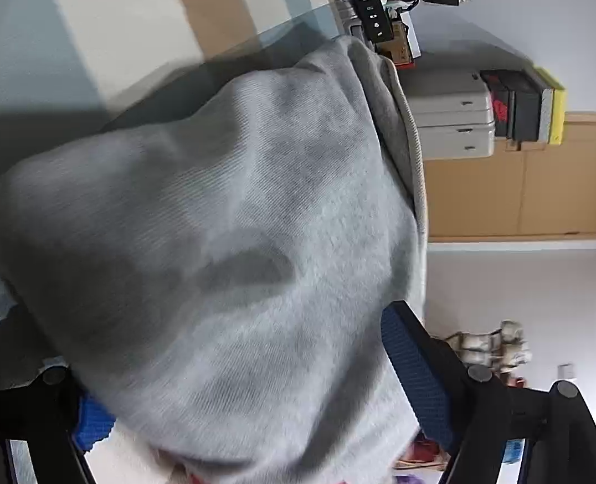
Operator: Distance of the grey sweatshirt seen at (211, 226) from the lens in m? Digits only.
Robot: 0.104
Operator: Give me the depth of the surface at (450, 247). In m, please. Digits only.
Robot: 2.048
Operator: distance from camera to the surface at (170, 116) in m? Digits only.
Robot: 0.158
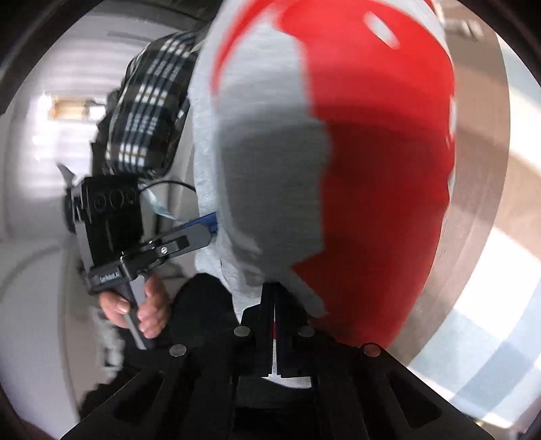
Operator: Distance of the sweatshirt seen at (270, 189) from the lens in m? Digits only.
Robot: 0.109
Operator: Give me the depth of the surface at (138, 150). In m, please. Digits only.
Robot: 0.224
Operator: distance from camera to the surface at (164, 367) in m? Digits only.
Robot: 0.054
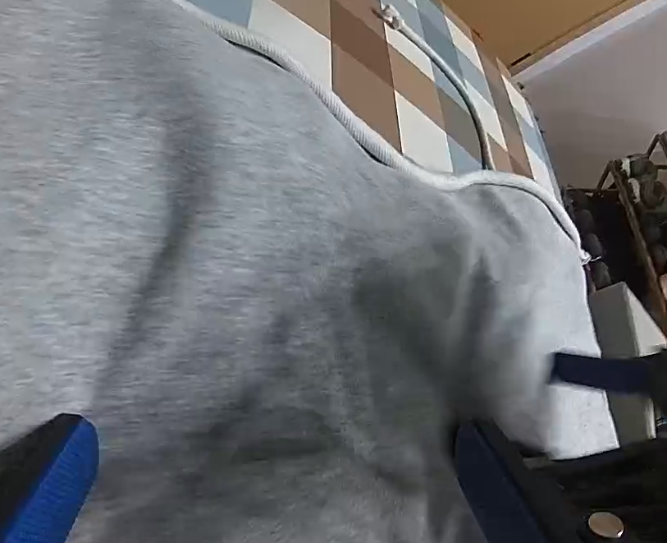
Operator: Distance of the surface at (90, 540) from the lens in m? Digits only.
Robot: 0.093
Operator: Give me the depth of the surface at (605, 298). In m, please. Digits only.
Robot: 0.564
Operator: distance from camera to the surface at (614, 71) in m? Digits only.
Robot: 1.775
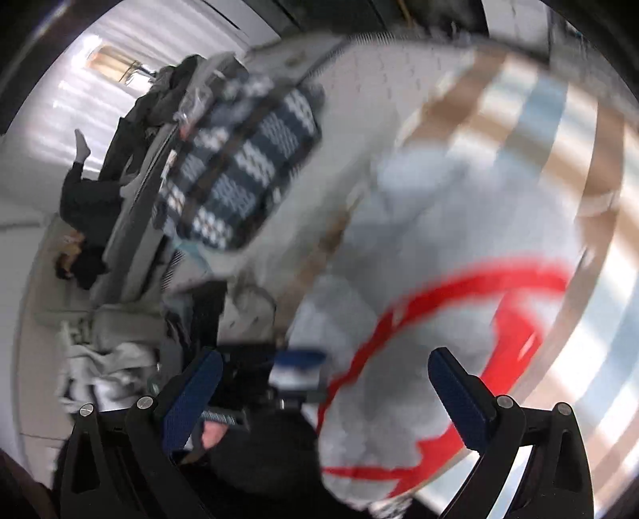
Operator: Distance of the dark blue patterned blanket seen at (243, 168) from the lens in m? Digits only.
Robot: 0.254
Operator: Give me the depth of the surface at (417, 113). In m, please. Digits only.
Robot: 0.265
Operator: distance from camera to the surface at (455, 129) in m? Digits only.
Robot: 0.235
